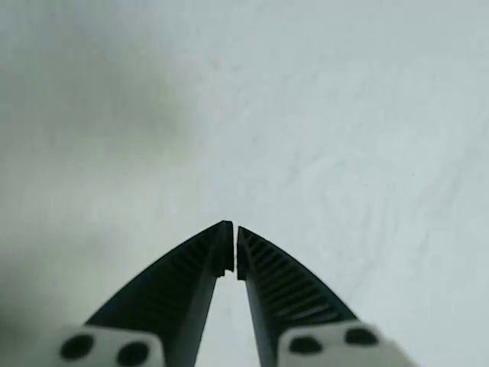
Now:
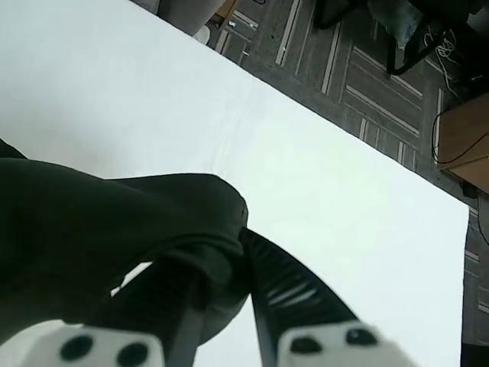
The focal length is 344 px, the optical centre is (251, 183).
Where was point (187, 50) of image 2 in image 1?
out of view
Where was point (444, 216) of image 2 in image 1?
out of view
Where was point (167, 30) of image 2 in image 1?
out of view
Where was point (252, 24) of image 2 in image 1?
out of view
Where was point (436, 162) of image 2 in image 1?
out of view
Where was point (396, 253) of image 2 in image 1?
out of view
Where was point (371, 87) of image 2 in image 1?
out of view
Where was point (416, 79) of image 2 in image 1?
out of view
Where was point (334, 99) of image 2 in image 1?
out of view
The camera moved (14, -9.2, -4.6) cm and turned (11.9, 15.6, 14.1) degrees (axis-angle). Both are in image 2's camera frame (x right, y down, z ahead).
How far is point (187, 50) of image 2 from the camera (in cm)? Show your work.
Same point in image 1: out of view, so can't triangulate
Depth ≈ 35.1 cm
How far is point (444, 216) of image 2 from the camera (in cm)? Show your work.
Same point in image 1: out of view, so can't triangulate
Depth ≈ 46.3 cm
